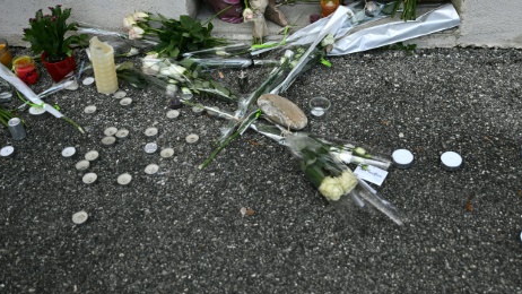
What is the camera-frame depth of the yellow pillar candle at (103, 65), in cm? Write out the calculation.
Edges: (97, 36), (106, 95)
True span parallel to the image plane ≈ 37.3 cm
Span in the image = √((106 − 97)² + (95 − 36)²) = 60 px
Focal length ≈ 520 px
Depth = focal length × true span ÷ span in the image = 520 × 37.3 ÷ 60 = 323.3 cm
